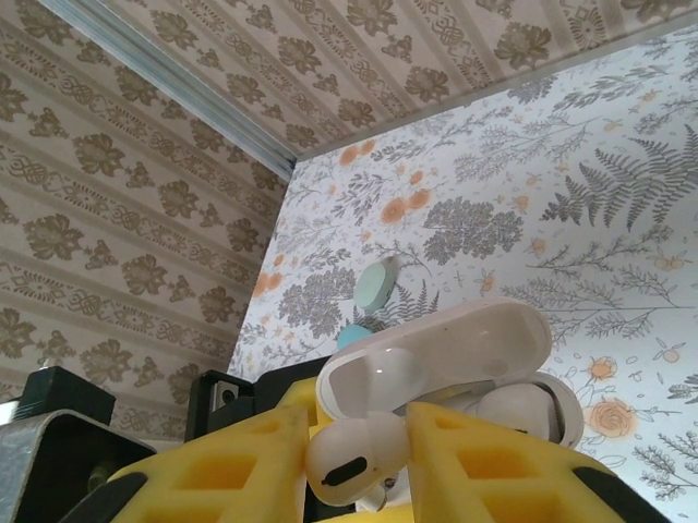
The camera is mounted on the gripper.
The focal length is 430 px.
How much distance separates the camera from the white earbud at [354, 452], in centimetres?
Roughly 8.2 cm from the viewpoint.
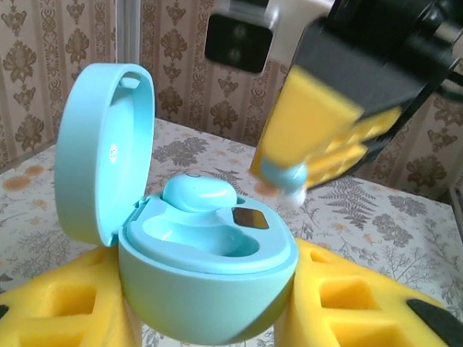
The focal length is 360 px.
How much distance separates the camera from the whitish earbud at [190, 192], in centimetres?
Roughly 9.2 cm from the viewpoint.
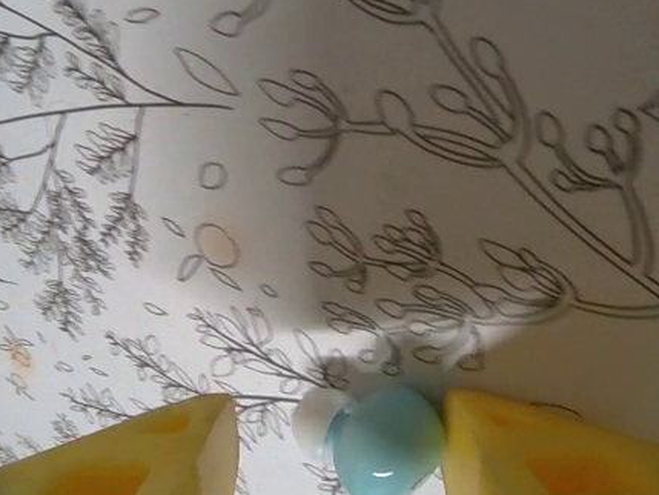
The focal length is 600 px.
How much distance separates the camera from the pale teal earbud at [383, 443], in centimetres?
Roughly 8.8 cm from the viewpoint.
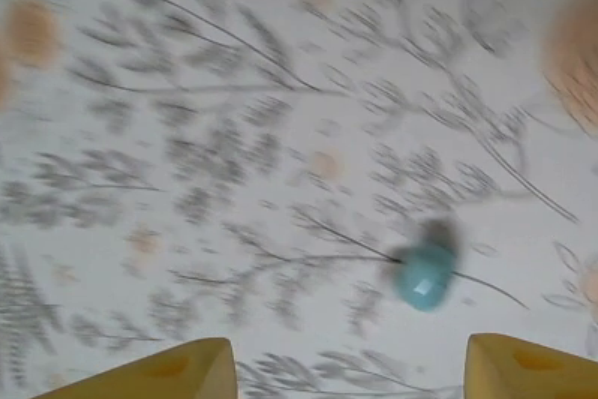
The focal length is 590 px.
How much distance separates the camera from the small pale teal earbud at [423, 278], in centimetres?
Roughly 17.6 cm from the viewpoint.
